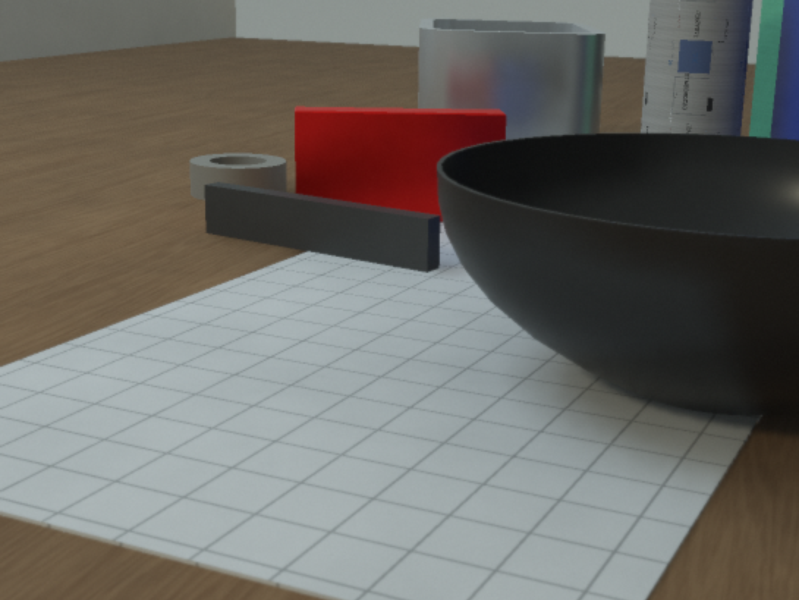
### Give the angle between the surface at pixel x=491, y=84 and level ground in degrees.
Roughly 90 degrees

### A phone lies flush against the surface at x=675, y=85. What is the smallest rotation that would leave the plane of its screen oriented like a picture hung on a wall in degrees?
Roughly 0 degrees

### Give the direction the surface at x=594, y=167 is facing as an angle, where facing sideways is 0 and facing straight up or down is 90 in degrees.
Roughly 13 degrees

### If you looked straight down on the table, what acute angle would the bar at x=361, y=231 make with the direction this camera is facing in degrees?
Roughly 56 degrees

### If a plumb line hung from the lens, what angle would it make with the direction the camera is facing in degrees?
Roughly 75 degrees

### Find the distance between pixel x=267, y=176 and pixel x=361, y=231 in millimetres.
Roughly 153 millimetres

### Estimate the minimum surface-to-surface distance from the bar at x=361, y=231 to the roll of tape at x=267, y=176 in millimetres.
Roughly 75 millimetres

